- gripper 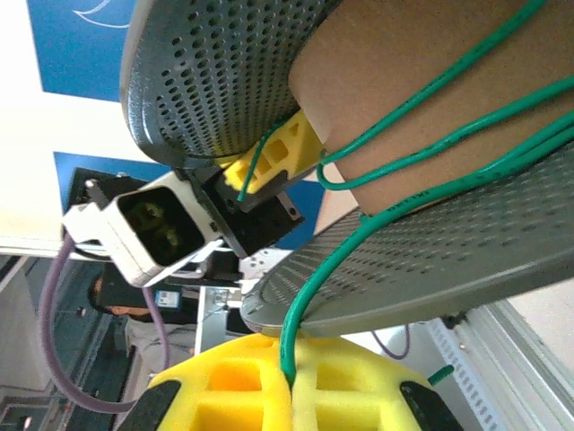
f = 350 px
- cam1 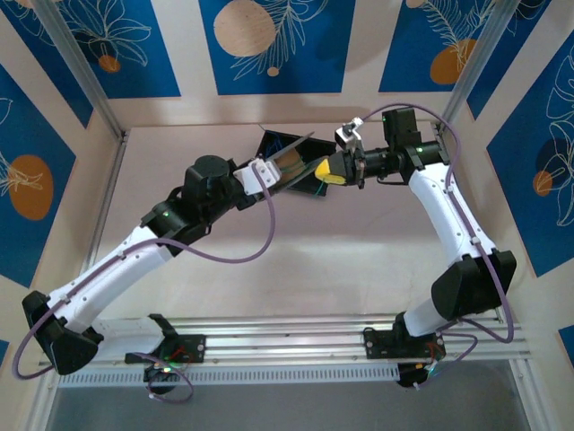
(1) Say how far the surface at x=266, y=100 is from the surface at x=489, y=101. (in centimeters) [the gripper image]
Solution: 7.5
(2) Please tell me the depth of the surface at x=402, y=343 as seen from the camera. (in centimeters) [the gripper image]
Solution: 68.6
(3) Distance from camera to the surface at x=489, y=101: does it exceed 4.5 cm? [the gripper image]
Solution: Yes
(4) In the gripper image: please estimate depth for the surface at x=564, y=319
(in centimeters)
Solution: 37.9
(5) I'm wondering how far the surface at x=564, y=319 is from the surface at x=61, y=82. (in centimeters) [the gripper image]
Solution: 88.0
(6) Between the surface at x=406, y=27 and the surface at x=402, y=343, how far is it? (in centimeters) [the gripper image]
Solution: 69.4
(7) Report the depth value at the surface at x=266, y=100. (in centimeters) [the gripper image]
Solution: 13.5
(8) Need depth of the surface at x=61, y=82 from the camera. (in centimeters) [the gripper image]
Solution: 68.1
